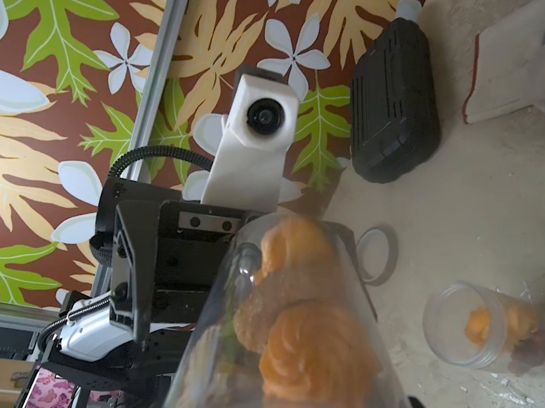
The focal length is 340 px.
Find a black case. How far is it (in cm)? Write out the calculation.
Position in the image: (395, 125)
Edge pixels: (394, 21), (396, 178)
Span in the image = sqrt((396 - 394)^2 + (178 - 21)^2) = 157 px
True span ≈ 24.9 cm
Distance from the camera = focal length * true span / span in the image = 340 * 24.9 / 157 = 53.9 cm
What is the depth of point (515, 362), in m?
0.292
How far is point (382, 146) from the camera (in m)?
0.510
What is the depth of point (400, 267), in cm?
50.7
